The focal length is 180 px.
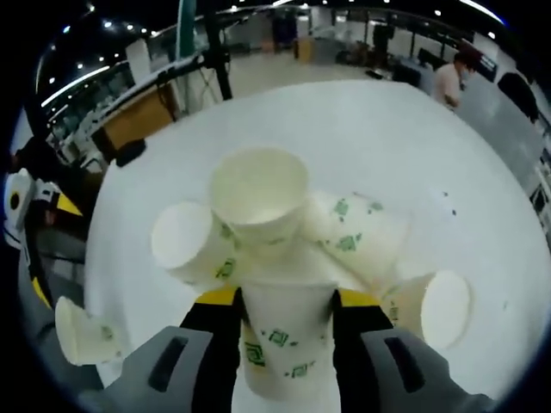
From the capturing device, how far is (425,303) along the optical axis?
0.064 m

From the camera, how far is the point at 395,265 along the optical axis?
0.156 meters

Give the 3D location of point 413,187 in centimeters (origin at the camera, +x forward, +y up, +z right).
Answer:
(21.2, 3.1, 18.3)

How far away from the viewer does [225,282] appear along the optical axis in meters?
0.124

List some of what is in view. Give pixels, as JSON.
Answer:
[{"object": "upright cup", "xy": [258, 191]}]

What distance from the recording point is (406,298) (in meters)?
0.079

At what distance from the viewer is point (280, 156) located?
0.130 m

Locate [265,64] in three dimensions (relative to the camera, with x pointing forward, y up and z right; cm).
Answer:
(355.8, 366.7, -48.1)

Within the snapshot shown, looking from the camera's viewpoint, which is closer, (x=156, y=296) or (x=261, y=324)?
(x=261, y=324)

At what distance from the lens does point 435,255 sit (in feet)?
0.506

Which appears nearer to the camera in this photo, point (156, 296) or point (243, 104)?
point (156, 296)

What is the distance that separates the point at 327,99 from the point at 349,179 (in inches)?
10.96

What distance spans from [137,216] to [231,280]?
205mm

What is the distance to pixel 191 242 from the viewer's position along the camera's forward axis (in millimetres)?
93

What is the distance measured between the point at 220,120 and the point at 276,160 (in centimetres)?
29.3

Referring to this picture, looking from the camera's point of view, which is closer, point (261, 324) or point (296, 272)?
point (261, 324)

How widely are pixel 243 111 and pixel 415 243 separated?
15.75 inches

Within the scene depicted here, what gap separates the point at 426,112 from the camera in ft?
1.251
